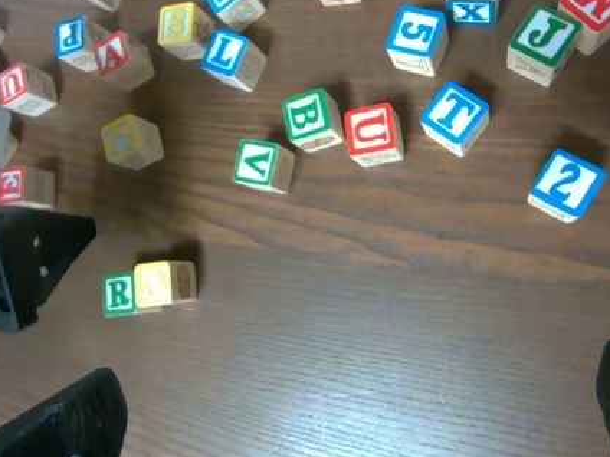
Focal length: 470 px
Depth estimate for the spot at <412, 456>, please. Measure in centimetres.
28.7cm
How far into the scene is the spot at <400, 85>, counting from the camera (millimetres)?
313mm
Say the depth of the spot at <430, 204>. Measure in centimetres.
29.8cm
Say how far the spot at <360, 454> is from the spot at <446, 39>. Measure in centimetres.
27.4cm
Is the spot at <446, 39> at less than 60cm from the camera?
yes
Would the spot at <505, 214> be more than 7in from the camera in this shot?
yes
